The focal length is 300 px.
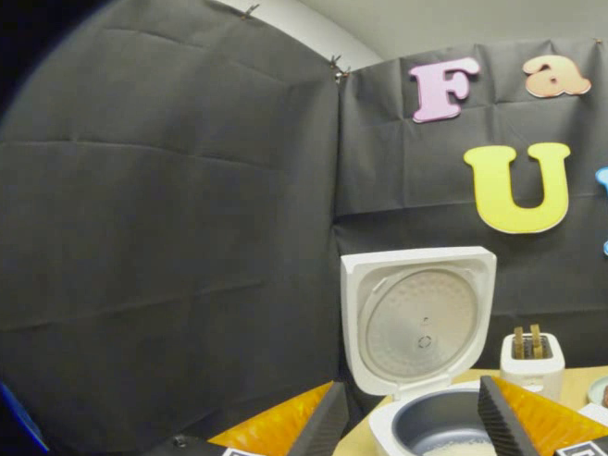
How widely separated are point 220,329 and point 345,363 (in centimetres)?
58.0

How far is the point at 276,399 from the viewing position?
842 mm

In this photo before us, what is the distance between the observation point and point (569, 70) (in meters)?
0.585

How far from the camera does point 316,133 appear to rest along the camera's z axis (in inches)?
47.28

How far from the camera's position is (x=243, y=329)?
84.5 centimetres

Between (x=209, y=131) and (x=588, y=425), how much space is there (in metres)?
0.996

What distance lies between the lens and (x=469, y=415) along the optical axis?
1.163 feet

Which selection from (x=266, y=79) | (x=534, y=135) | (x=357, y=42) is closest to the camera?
(x=534, y=135)

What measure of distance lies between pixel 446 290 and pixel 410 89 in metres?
1.060

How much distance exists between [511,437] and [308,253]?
3.365ft

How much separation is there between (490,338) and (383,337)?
59.8 cm

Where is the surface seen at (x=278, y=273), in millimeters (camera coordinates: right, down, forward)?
(-91, 167, 978)

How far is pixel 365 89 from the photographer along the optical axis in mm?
1253

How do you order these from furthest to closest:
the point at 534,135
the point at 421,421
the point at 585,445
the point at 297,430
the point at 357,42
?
the point at 357,42, the point at 534,135, the point at 421,421, the point at 297,430, the point at 585,445

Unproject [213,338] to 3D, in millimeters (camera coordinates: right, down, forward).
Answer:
(-283, 340, 771)

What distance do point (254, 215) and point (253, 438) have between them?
886 mm

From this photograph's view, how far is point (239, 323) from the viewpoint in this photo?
0.839m

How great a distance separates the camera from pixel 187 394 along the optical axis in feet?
2.157

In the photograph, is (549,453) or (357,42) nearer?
(549,453)

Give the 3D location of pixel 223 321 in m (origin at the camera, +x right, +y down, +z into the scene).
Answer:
(-0.252, 0.292, 0.806)

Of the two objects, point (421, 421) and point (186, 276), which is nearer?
point (421, 421)

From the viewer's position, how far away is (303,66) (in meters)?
1.191

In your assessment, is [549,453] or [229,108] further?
[229,108]
